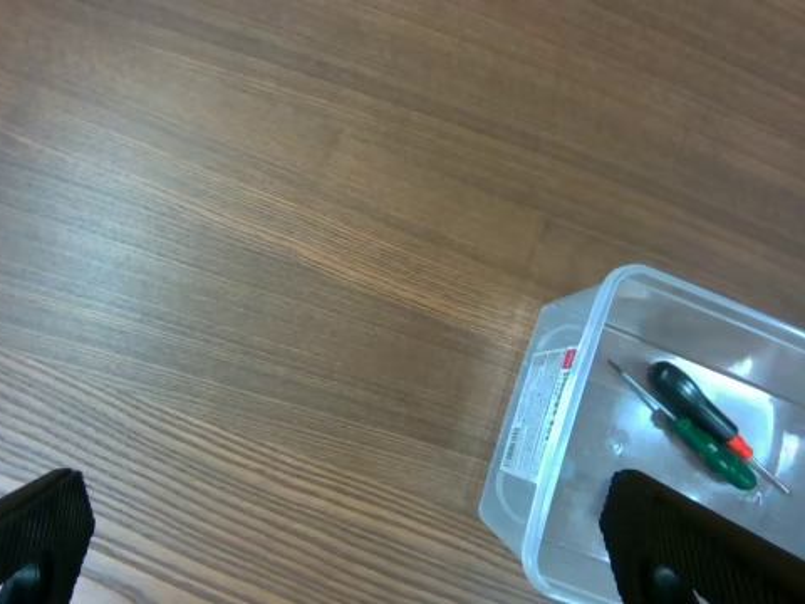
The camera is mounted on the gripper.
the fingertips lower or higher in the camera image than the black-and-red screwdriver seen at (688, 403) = Lower.
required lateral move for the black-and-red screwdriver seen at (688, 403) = Right.
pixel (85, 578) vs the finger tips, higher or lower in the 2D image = Lower.
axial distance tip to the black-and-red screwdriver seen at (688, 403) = 242 mm.
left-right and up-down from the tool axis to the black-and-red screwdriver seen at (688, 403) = 238 mm right, then 159 mm down.
